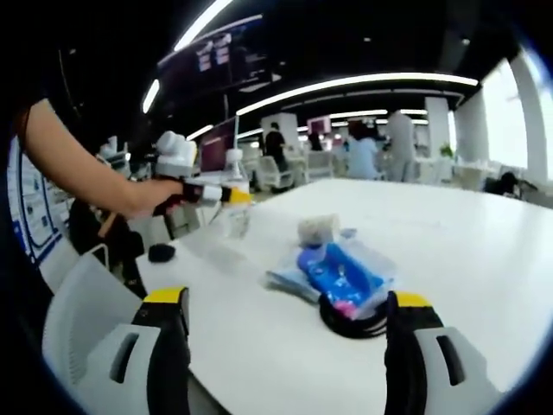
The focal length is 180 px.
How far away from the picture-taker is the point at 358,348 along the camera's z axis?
160mm

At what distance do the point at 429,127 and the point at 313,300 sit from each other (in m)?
5.786

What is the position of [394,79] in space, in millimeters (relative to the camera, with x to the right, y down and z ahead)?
(2853, -3394, 3189)

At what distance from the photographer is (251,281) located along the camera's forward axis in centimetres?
31.9

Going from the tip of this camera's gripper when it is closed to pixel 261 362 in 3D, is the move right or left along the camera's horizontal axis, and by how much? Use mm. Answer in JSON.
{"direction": "left", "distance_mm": 39}

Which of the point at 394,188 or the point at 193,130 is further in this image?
the point at 193,130

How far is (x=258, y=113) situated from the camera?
17.233 ft

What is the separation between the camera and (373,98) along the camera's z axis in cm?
433.0

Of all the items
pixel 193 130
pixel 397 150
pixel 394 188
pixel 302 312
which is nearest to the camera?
pixel 302 312

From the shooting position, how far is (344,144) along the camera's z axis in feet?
17.301

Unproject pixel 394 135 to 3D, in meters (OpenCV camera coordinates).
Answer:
(1.546, -1.061, 2.083)

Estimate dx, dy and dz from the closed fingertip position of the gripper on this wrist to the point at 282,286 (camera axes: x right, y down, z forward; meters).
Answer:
(-0.014, 0.075, 0.169)

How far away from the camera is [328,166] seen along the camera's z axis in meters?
2.772

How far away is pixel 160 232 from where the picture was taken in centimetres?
146.3

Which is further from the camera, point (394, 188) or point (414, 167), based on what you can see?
point (414, 167)

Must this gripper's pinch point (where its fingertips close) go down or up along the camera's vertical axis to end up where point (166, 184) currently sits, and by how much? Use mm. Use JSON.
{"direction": "up", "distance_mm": 97}

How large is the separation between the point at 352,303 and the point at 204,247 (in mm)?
405

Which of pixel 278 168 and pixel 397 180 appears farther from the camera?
pixel 278 168

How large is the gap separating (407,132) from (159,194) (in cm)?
276.5

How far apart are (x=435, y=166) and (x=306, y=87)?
10.866 ft

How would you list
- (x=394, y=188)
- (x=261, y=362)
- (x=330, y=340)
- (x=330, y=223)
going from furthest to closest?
(x=394, y=188)
(x=330, y=223)
(x=330, y=340)
(x=261, y=362)

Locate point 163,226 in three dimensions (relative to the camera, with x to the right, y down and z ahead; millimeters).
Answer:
(-1170, 157, 1494)

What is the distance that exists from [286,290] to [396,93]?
612.9 centimetres

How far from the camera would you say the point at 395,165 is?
7.400 ft

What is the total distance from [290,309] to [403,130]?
2686mm

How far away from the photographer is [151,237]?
1.386 m

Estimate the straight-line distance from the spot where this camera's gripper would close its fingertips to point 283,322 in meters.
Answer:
0.137
